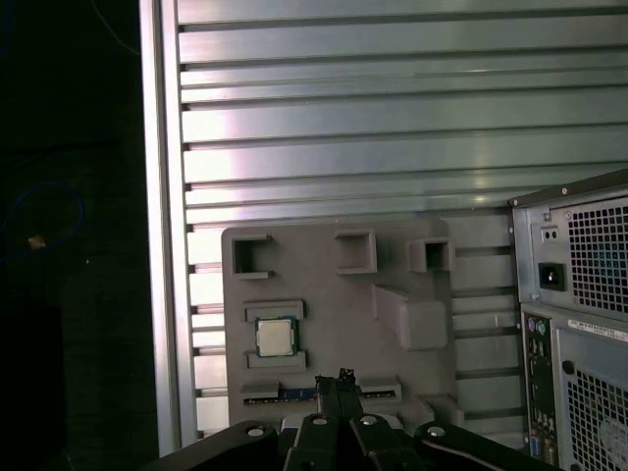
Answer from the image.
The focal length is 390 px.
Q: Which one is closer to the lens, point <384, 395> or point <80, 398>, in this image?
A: Point <384, 395>
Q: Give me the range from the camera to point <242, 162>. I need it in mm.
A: Approx. 381 millimetres
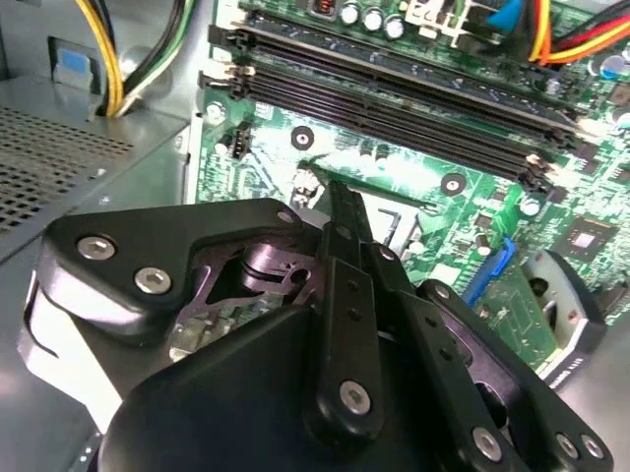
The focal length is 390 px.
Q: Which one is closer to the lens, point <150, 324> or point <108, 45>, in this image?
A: Point <150, 324>
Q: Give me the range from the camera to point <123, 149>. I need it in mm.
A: Approx. 163 millimetres
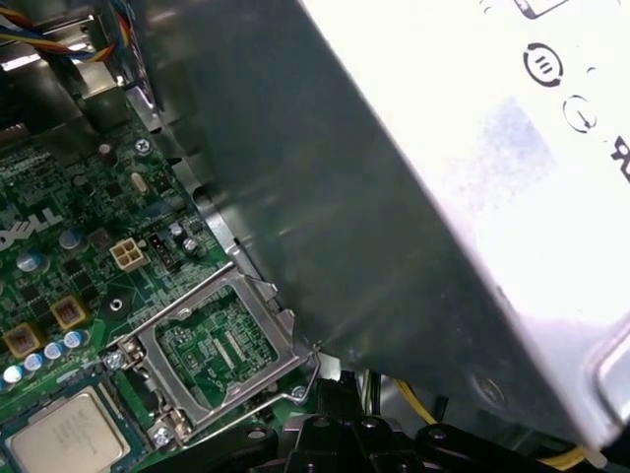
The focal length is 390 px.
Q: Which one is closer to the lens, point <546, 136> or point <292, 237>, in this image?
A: Point <546, 136>
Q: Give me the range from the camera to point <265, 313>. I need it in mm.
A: Approx. 168 millimetres
